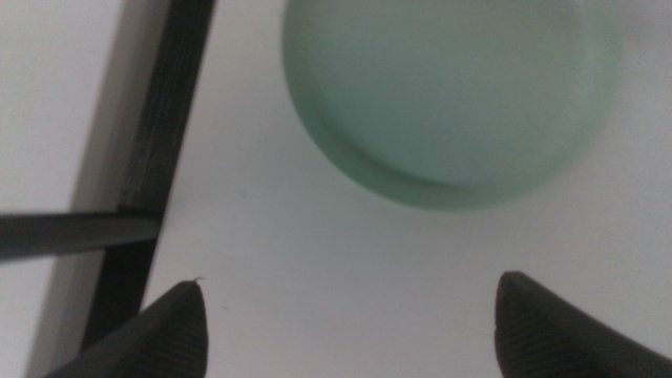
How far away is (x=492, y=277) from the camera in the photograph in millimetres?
270

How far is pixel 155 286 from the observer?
0.28 metres

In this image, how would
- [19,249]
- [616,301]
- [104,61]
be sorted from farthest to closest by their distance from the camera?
[104,61] → [616,301] → [19,249]

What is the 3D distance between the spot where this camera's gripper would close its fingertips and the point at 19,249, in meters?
0.12

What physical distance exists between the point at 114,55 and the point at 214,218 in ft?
0.39

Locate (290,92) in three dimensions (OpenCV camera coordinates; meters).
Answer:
(-0.029, -0.057, 0.276)

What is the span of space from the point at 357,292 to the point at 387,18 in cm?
16.2

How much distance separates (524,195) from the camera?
0.890 feet

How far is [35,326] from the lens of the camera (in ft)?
0.92

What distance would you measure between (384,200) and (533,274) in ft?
0.31

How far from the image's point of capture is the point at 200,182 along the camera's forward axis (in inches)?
11.19

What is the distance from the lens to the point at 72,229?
19.3 centimetres

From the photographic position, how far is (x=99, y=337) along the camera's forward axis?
11.32 inches

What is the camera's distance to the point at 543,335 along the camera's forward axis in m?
0.09

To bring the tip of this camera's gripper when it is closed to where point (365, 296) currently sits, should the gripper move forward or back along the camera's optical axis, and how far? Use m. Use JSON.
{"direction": "forward", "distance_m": 0.156}

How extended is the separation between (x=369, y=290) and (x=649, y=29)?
0.724 ft

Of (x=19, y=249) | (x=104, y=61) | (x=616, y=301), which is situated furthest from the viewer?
(x=104, y=61)

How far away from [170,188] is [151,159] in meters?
0.02

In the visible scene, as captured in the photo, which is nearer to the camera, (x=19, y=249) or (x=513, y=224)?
(x=19, y=249)

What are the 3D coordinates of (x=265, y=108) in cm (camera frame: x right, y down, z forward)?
(-4.5, -5.0, 28.4)

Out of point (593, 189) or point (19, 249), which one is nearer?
point (19, 249)

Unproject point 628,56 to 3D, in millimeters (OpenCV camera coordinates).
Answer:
(165, -78, 274)

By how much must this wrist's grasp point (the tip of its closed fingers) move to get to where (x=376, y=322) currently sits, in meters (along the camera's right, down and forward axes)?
(0.017, 0.047, 0.154)

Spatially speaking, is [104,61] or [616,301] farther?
[104,61]

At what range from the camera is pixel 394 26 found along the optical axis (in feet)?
0.92

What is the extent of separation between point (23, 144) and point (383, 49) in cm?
22.2

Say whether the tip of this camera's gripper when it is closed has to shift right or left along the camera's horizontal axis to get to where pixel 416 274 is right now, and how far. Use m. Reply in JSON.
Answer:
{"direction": "right", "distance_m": 0.040}
